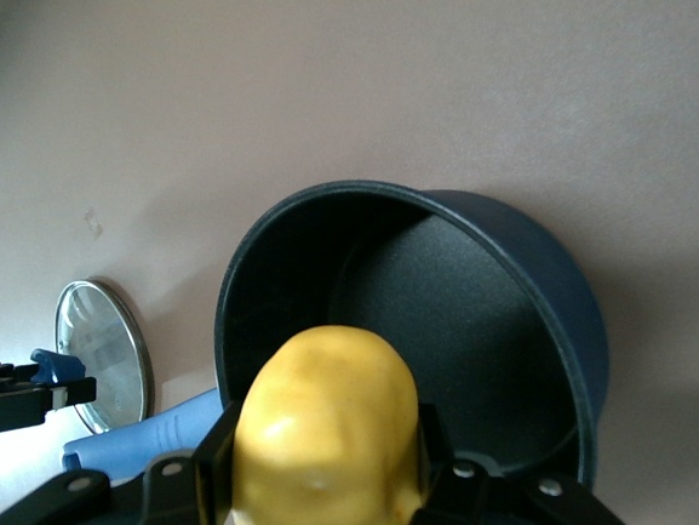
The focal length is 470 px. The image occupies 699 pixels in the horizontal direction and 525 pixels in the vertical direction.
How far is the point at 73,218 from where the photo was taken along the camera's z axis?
1.572 ft

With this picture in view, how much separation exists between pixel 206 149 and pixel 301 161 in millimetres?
91

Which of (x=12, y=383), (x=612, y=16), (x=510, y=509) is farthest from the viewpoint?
(x=12, y=383)

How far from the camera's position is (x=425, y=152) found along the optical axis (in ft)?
0.810

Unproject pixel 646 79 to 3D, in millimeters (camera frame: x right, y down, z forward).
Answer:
(122, -76, 186)

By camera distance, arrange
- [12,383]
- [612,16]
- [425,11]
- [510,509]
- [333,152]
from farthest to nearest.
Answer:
1. [12,383]
2. [333,152]
3. [425,11]
4. [612,16]
5. [510,509]

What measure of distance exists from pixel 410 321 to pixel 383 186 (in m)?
0.102

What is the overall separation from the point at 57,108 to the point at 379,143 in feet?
1.240

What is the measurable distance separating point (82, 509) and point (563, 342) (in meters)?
0.130

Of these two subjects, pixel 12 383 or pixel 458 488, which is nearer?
pixel 458 488

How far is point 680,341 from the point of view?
18.9 centimetres

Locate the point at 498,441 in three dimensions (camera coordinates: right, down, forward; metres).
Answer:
(0.071, 0.086, 0.222)

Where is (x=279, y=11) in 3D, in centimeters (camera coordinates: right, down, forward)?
(-4.4, -15.9, 29.4)

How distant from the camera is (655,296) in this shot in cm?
19.2

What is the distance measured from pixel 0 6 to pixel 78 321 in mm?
355

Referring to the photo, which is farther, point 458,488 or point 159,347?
point 159,347

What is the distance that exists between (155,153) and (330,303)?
0.220m

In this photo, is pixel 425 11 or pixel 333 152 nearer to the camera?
pixel 425 11

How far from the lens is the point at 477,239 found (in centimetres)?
14.7

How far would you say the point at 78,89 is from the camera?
1.445ft

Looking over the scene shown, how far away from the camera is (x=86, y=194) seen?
456mm

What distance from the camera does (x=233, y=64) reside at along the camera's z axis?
0.322 m

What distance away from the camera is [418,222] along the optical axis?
9.32 inches
